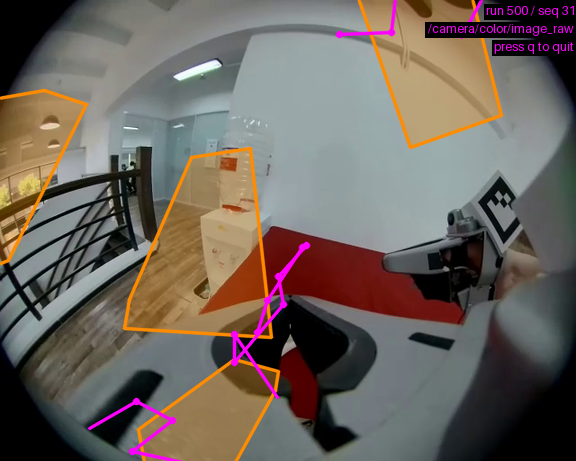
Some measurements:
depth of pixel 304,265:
56.3 cm.
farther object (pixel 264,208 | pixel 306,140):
Pixel 264,208.
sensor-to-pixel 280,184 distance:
76.8 cm.
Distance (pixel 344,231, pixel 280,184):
48.3 cm.
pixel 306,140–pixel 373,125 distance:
39.5 cm.
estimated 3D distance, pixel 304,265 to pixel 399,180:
72.6 cm.
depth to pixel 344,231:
80.5 cm.
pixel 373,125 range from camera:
56.8 cm.
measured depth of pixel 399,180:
63.7 cm.
